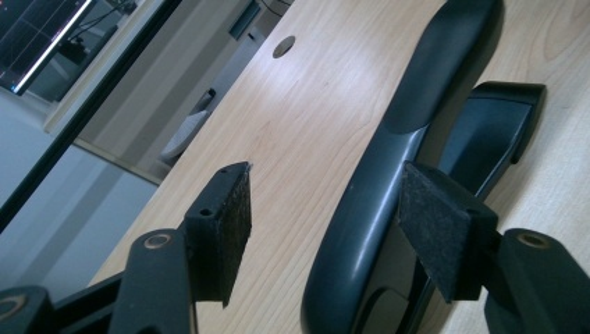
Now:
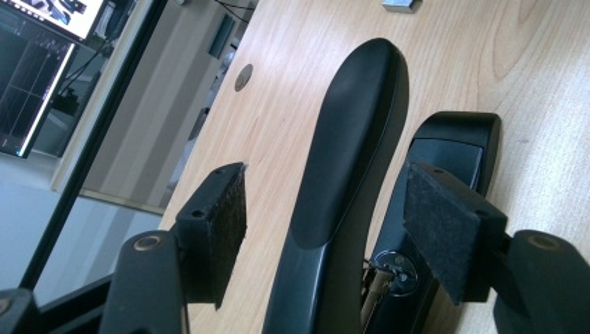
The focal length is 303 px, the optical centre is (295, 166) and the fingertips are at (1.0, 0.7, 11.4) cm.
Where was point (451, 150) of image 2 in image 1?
[501, 107]
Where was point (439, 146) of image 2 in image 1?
[490, 104]
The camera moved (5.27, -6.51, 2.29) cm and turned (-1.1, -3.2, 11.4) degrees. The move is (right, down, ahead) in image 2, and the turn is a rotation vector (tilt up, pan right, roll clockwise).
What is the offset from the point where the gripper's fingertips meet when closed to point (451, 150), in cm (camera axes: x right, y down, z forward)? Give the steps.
In image 1: (501, 107)
Lens distortion: small
Corrected for the turn = (501, 107) rotated by (1.1, 3.2, -11.4) degrees = (511, 55)
Shift in y = 55 - 150 = -95 px
Pixels from centre = 55 - 166 = -111 px
Depth = (focal length * move down - pixels from centre * move ahead) / shift = (303 * (-6.51) - (-111) * 2.29) / (-95) = (-1972.53 - (-254.19)) / (-95) = -1718.34 / (-95) = 18.1 cm
Right of the camera = (x - centre x) * depth / focal length = (451 - 295) * 18.1 / 303 = 9.3 cm
Down from the camera = (y - centre y) * depth / focal length = (150 - 166) * 18.1 / 303 = -1.0 cm
Offset = (right, down, depth) - fingertips = (9.3, -1.0, 18.1) - (1.0, 0.7, 11.4) = (8.3, -1.7, 6.7) cm
If I closed now, would that point be between the fingertips? no
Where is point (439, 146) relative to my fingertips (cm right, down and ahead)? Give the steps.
In image 1: (490, 104)
Lens distortion: small
Corrected for the turn = (490, 104) rotated by (1.1, 3.2, -11.4) degrees = (498, 55)
Shift in y = 55 - 146 = -91 px
Pixels from centre = 55 - 166 = -111 px
Depth = (focal length * move down - pixels from centre * move ahead) / shift = (303 * (-6.51) - (-111) * 2.29) / (-91) = (-1972.53 - (-254.19)) / (-91) = -1718.34 / (-91) = 18.9 cm
Right of the camera = (x - centre x) * depth / focal length = (439 - 295) * 18.9 / 303 = 9.0 cm
Down from the camera = (y - centre y) * depth / focal length = (146 - 166) * 18.9 / 303 = -1.2 cm
Offset = (right, down, depth) - fingertips = (9.0, -1.2, 18.9) - (1.0, 0.7, 11.4) = (8.0, -1.9, 7.5) cm
If I closed now, would that point be between the fingertips? no
